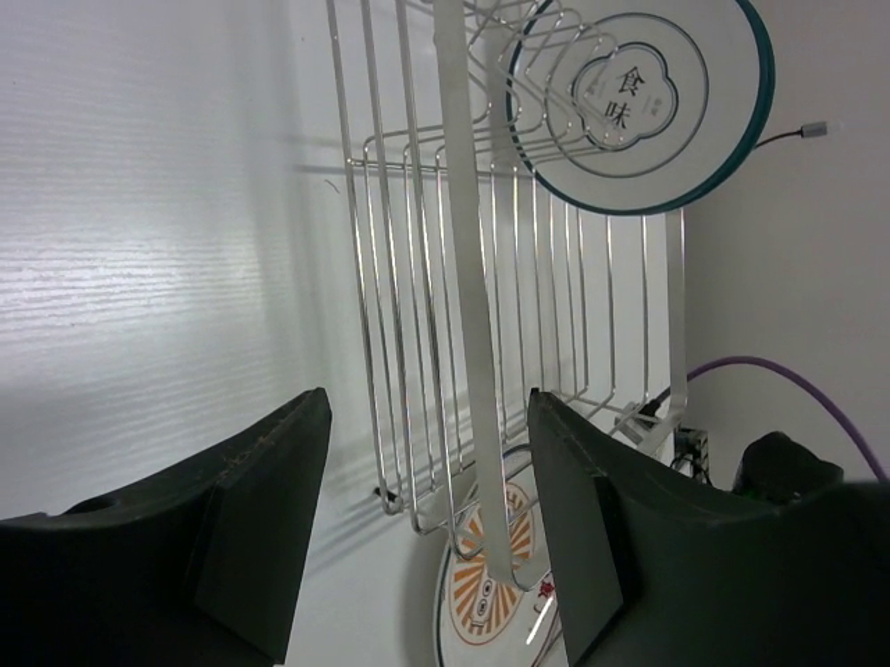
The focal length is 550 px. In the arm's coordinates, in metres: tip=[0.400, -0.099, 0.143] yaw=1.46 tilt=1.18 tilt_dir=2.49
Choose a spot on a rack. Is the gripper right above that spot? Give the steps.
Rack: at (502, 291)
Spot straight below the gripper: (183, 388)
Gap right in the image ≈ 0.256 m
Gap up in the image ≈ 0.067 m
Image right, in the arm's axes = (cos(yaw), sin(yaw)) = (cos(1.46), sin(1.46)) = (0.111, 0.994)
Image up, in the arm's axes = (-sin(yaw), cos(yaw)) = (-0.994, 0.111)
Move = gap right × image right + gap up × image up = 0.256 × (0.111, 0.994) + 0.067 × (-0.994, 0.111) = (-0.038, 0.262) m
Target = tip + move = (0.400, -0.099) + (-0.038, 0.262) = (0.362, 0.163) m
Length of the move = √((-0.038)² + 0.262²) = 0.265 m
Lined up (within 0.02 m)? 0.265 ≥ 0.02, so no
